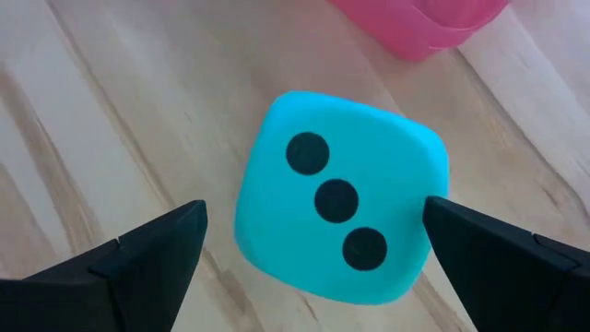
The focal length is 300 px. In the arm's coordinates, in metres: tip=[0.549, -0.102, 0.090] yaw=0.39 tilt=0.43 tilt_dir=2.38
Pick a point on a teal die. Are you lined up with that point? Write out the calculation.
Teal die: pixel (336, 207)
Where the gripper would land: (323, 211)
Offset right in the image ≈ 0.005 m
Offset up in the image ≈ 0.001 m
Image right, in the arm's axes = (cos(yaw), sin(yaw)) = (cos(0.39), sin(0.39)) = (0.925, 0.380)
Image up, in the arm's axes = (-sin(yaw), cos(yaw)) = (-0.380, 0.925)
Move = offset right × image right + offset up × image up = 0.005 × (0.925, 0.380) + 0.001 × (-0.380, 0.925) = (0.004, 0.003) m
New position = tip + move = (0.549, -0.102) + (0.004, 0.003) = (0.553, -0.099) m
Length of the move = √(0.004² + 0.003²) = 0.005 m
Lined up (within 0.02 m)? 0.005 < 0.02, so yes
